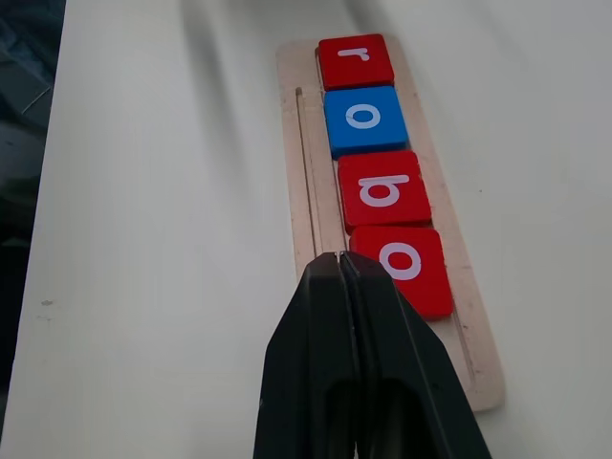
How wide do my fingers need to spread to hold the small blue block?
About 3.2 cm

